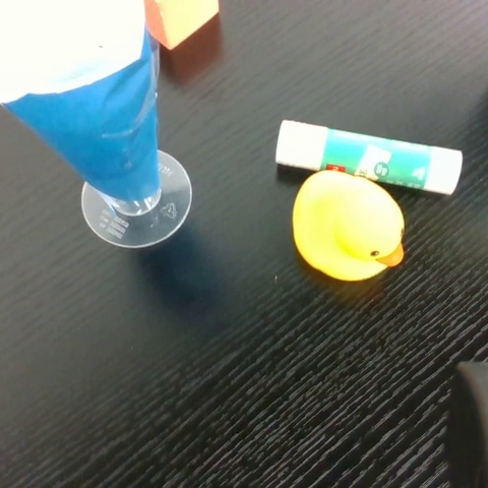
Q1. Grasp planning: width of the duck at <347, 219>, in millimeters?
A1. 50 millimeters

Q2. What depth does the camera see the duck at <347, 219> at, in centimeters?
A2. 25.1 centimeters

